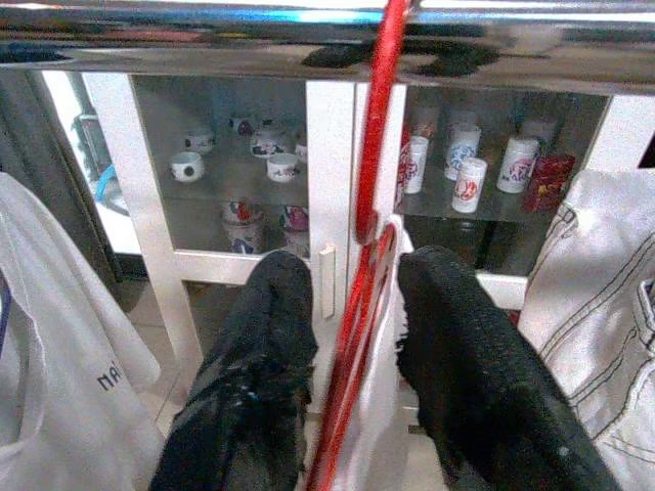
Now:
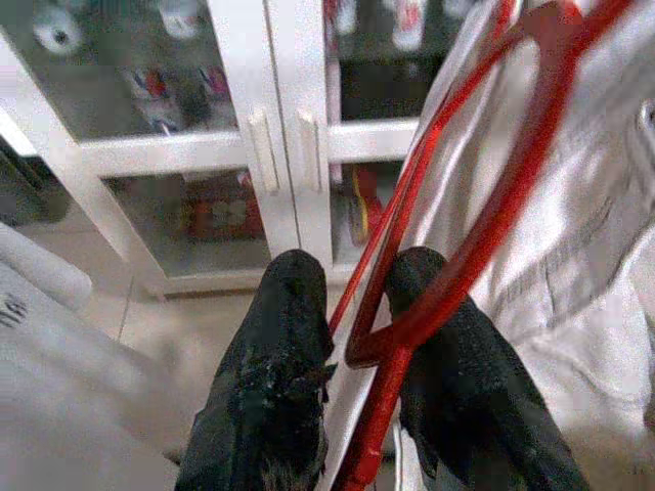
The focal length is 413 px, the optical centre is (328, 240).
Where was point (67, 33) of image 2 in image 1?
[193, 168]
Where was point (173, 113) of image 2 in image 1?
[253, 237]
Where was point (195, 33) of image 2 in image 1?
[289, 179]
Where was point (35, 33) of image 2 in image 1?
[172, 166]
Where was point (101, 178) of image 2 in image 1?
[183, 281]
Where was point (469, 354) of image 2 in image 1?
on the gripper
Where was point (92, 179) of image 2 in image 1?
[175, 281]
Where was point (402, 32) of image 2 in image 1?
[460, 198]
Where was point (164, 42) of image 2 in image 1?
[261, 183]
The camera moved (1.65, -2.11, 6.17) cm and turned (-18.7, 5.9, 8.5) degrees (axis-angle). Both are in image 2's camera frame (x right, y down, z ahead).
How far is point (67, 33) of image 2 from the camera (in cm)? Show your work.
Match in image 1: (193, 168)
Lens distortion: small
With the camera's turn undone = (193, 168) rotated by (18.7, -5.9, -8.5) degrees = (103, 37)
Disparity in x = 103 − 67 = 36 px
Pixels from centre = 103 − 328 = -225 px
Depth = (focal length × move right − pixels from centre × move ahead) ÷ disparity = (413 × 1.65 − (-225) × 6.17) ÷ 36 = (681.45 − (-1388.25)) ÷ 36 = 2069.7 ÷ 36 = 57.5 cm
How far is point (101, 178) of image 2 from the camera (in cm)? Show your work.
Match in image 1: (183, 281)
Lens distortion: small
With the camera's turn undone = (183, 281) rotated by (18.7, -5.9, -8.5) degrees = (129, 170)
Disparity in x = 129 − 101 = 28 px
Pixels from centre = 129 − 328 = -199 px
Depth = (focal length × move right − pixels from centre × move ahead) ÷ disparity = (413 × 1.65 − (-199) × 6.17) ÷ 28 = (681.45 − (-1227.83)) ÷ 28 = 1909.28 ÷ 28 = 68.2 cm
